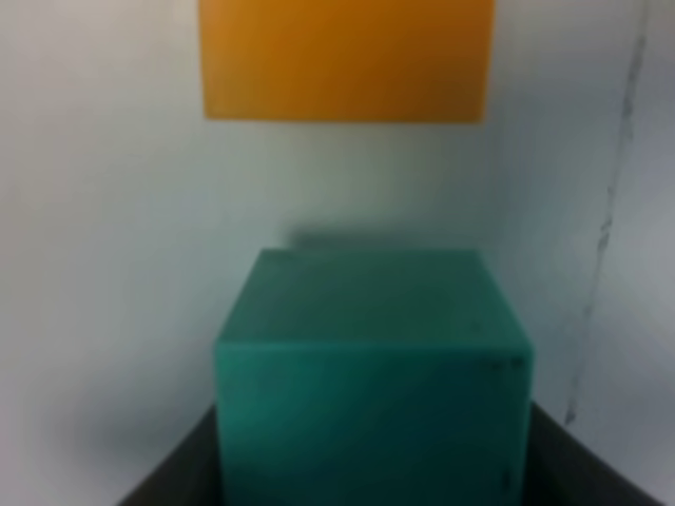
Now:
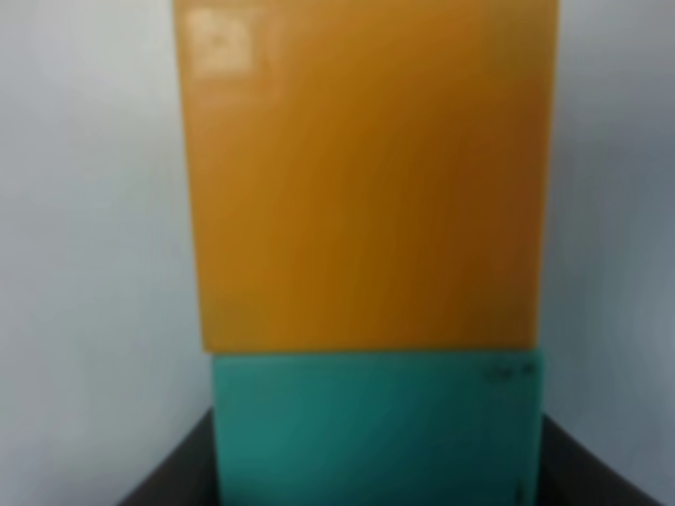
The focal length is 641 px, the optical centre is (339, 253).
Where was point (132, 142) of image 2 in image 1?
out of view
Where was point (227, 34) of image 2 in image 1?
out of view
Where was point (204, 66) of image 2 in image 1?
out of view
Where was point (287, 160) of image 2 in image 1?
out of view
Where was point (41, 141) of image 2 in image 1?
out of view
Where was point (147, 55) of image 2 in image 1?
out of view
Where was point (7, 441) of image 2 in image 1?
out of view
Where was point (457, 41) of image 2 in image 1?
out of view
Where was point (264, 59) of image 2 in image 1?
out of view
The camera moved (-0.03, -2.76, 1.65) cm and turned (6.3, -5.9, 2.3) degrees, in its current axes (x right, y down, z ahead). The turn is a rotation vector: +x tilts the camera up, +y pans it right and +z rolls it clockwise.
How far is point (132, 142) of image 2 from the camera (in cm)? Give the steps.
In image 1: out of view, so can't triangulate
Depth by eye ~ 10.4 cm
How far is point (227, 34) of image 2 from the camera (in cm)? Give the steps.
In image 1: out of view, so can't triangulate
Depth by eye ~ 7.2 cm
